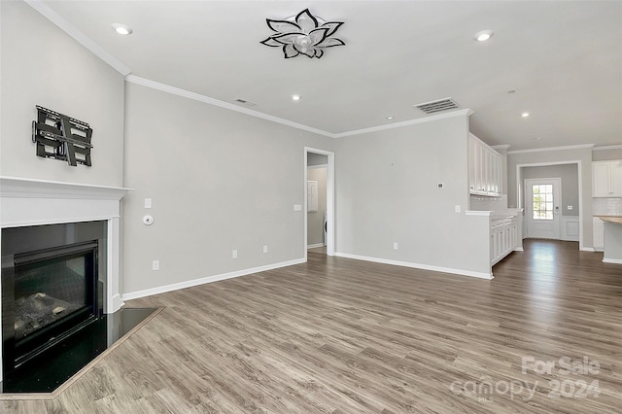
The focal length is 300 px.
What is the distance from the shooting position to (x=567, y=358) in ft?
7.60

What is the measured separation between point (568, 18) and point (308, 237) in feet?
21.8

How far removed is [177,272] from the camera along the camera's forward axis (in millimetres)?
4215

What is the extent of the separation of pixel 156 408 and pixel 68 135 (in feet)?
7.93

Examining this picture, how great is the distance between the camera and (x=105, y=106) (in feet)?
10.8

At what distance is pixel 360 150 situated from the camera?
648 cm

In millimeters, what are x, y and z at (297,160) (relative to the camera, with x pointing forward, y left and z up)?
(6012, 262, 922)

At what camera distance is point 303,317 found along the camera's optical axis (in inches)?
127

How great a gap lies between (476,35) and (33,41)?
380 centimetres

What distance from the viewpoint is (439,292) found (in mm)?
4098

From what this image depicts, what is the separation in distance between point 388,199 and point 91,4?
17.0 feet

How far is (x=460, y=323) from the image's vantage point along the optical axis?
302 centimetres

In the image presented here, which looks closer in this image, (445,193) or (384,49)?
(384,49)

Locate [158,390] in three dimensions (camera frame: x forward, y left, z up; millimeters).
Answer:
(1956, 989, -1191)

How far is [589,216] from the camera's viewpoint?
764 centimetres

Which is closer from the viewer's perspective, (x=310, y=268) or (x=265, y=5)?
(x=265, y=5)

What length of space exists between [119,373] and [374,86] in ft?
13.3

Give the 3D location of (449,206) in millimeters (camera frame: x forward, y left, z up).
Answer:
(5305, -2442, 9)

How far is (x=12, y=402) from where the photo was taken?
183 centimetres

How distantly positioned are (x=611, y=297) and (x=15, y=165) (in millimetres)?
6368

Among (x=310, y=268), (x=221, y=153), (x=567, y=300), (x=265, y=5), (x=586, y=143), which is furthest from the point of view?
(x=586, y=143)

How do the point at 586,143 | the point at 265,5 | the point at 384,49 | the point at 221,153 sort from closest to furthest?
the point at 265,5 < the point at 384,49 < the point at 221,153 < the point at 586,143
